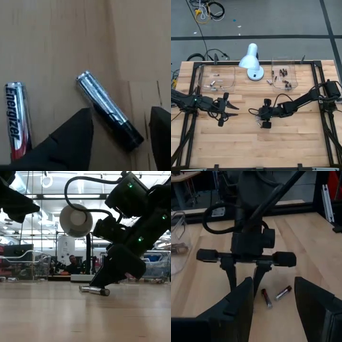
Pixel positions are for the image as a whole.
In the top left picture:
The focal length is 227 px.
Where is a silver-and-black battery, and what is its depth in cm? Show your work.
Pixel: (109, 109)
Edges: (79, 75), (136, 146)
Span in the image = √((136 - 79)² + (146 - 75)²) = 91 px
True span ≈ 4.2 cm
Depth = focal length · true span / span in the image = 227 · 4.2 / 91 = 10.5 cm
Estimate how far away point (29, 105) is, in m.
0.11
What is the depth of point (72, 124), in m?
0.09
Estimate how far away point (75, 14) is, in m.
0.13
